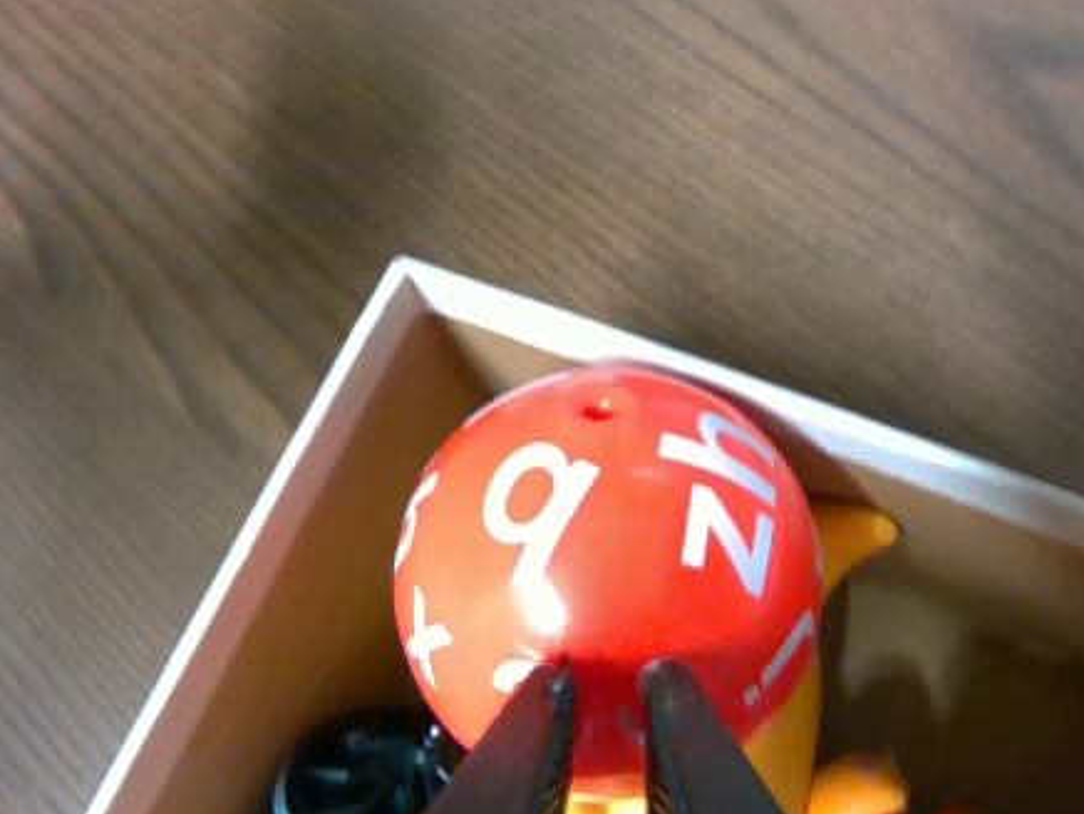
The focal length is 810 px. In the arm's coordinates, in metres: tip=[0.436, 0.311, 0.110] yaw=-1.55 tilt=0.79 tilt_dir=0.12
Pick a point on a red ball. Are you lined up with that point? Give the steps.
Red ball: at (608, 549)
Where the gripper would land if it went straight down: (603, 729)
Offset right in the picture ≈ 0.001 m
Offset up in the picture ≈ 0.020 m
Picture right, in the arm's axes = (cos(yaw), sin(yaw)) = (cos(-1.55), sin(-1.55)) = (0.021, -1.000)
Picture up, in the arm's axes = (-sin(yaw), cos(yaw)) = (1.000, 0.021)
Move = offset right · picture right + offset up · picture up = 0.001 · (0.021, -1.000) + 0.020 · (1.000, 0.021) = (0.020, -0.001) m
Goal = tip + move = (0.436, 0.311) + (0.020, -0.001) = (0.456, 0.310) m
Distance to move = √(0.020² + (-0.001)²) = 0.02002 m
Lined up (within 0.02 m)? 0.02002 ≥ 0.02, so no
